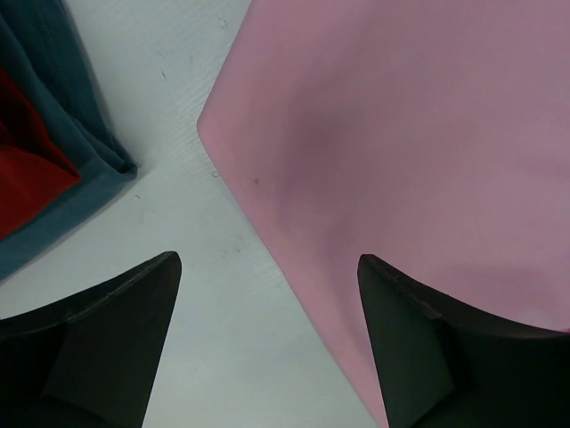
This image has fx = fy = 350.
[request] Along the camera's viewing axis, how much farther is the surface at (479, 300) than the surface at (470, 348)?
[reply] That's about 193 mm.
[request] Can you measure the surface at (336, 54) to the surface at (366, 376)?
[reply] About 253 mm.
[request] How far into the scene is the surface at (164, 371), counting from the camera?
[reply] Maybe 321 mm.
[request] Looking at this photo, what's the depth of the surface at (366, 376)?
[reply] It's 297 mm away.
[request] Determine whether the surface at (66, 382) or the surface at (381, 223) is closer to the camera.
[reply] Pretty sure it's the surface at (66, 382).
